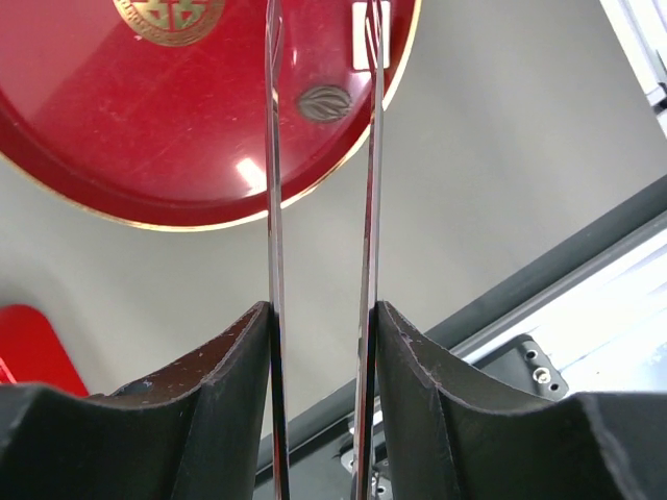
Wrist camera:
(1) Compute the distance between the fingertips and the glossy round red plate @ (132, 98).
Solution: Around 21.3 centimeters.
